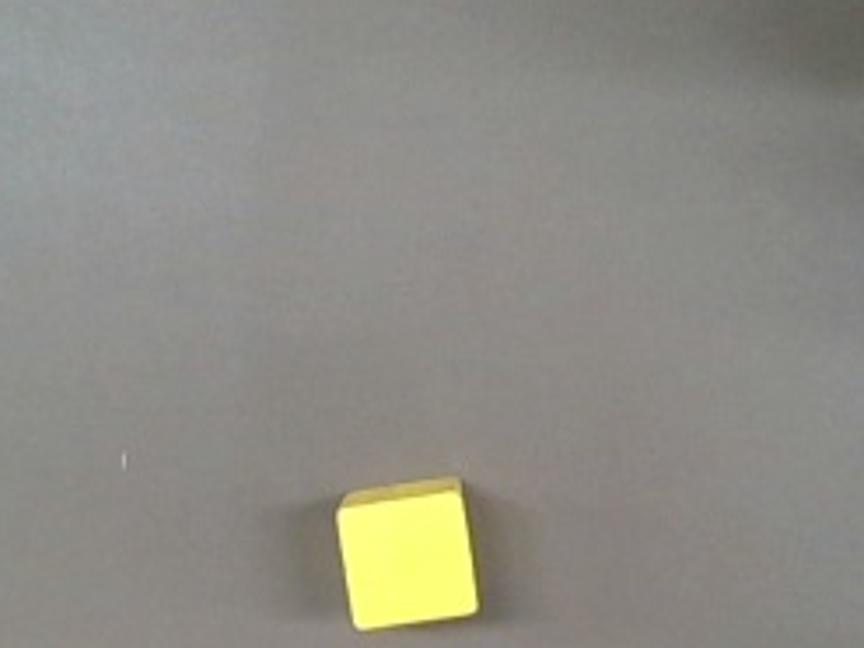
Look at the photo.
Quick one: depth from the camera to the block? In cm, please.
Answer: approx. 53.2 cm
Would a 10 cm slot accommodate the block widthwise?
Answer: yes
